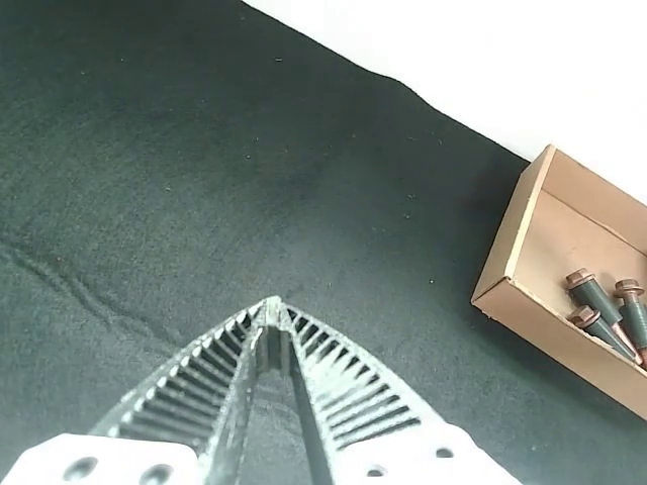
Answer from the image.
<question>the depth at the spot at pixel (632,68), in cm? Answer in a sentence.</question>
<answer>The z-distance from the camera to the spot at pixel (632,68) is 32.6 centimetres.</answer>
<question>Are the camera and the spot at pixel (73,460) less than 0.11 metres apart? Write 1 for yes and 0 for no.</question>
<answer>1</answer>
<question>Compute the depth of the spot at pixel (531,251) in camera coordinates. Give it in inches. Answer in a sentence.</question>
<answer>The depth of the spot at pixel (531,251) is 13.4 inches.</answer>
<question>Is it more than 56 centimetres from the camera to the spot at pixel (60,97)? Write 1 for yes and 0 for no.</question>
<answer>0</answer>
